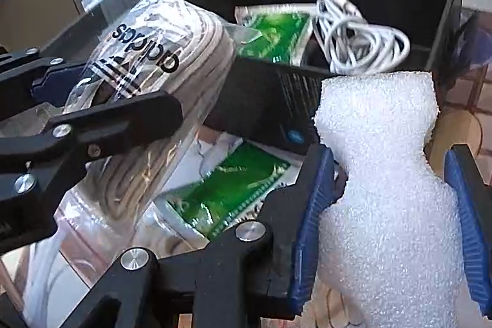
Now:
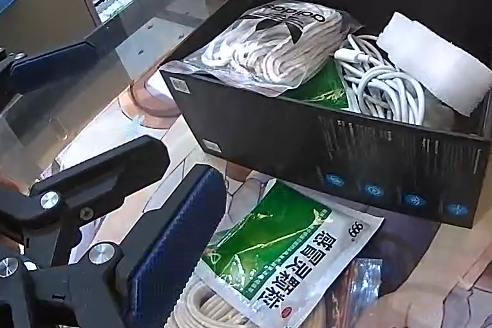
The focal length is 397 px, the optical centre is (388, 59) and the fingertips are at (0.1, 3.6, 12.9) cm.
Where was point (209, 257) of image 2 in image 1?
[179, 205]
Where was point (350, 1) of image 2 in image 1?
out of view
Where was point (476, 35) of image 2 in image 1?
[428, 8]
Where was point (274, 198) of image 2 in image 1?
[240, 154]
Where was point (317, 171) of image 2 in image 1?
[280, 129]
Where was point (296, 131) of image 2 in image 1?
[259, 90]
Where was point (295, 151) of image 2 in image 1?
[260, 111]
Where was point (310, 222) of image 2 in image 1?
[270, 175]
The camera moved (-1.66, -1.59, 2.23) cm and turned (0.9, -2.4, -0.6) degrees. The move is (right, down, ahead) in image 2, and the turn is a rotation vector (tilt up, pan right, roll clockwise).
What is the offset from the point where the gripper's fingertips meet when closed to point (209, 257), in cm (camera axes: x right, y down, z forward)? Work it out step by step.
In image 1: (179, 205)
Lens distortion: too large to triangulate
Depth ≈ 16.0 cm
Right of the camera ≈ -8.7 cm
Down from the camera ≈ 9.5 cm
Offset = (right, down, depth) − fingertips = (-8.7, 9.5, 16.0) − (0.1, 3.6, 12.9) = (-8.8, 5.9, 3.1) cm
Would closing now pinch that exact spot? no
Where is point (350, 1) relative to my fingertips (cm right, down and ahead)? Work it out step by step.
In image 1: out of view, so can't triangulate
Depth ≈ 26.8 cm
Right of the camera ≈ -2.7 cm
Down from the camera ≈ -4.0 cm
Offset = (right, down, depth) − fingertips = (-2.7, -4.0, 26.8) − (0.1, 3.6, 12.9) = (-2.8, -7.6, 13.9) cm
Would closing now pinch that exact spot? no
